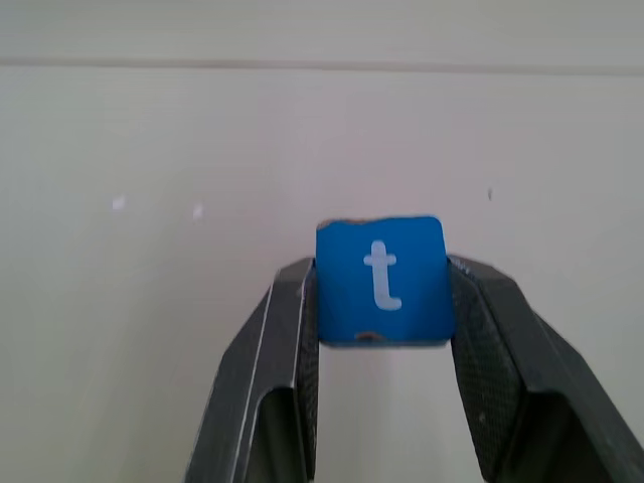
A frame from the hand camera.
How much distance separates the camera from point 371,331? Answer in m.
Its depth is about 0.089 metres.
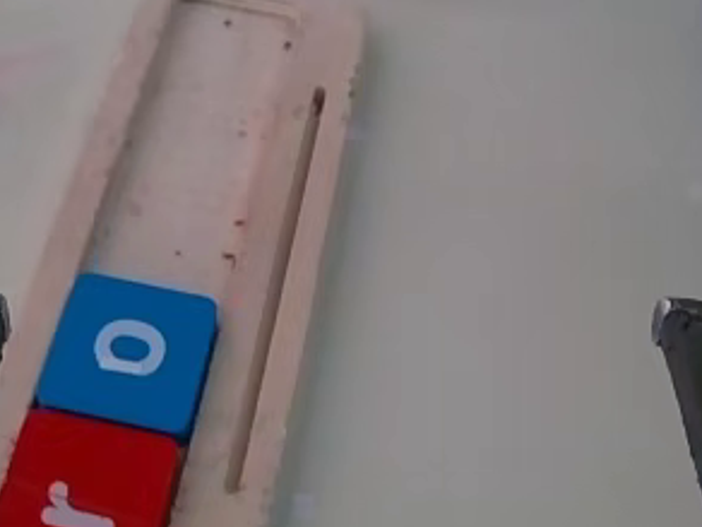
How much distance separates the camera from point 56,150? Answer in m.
Its depth is about 0.217 metres.
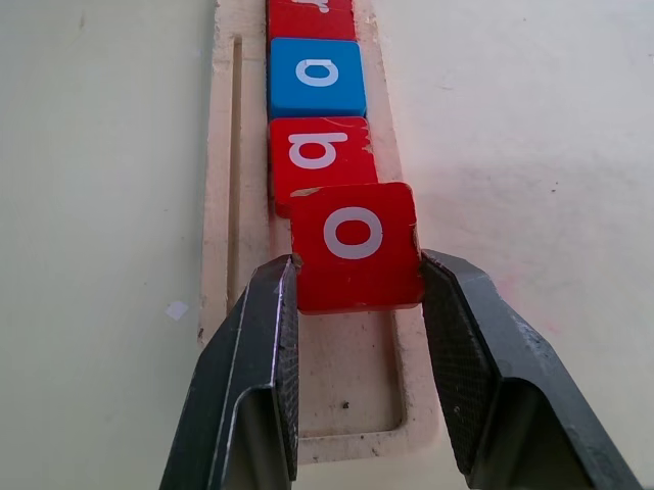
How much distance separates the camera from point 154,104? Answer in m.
Its depth is about 0.136 metres.
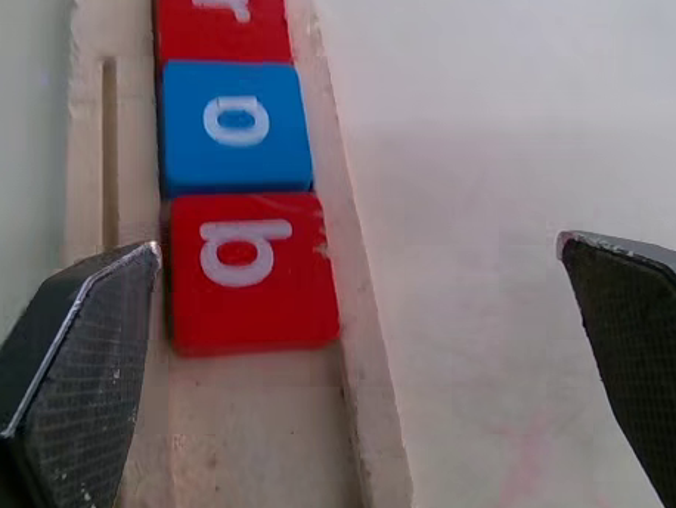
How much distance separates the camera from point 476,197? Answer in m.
Its depth is about 0.140 metres.
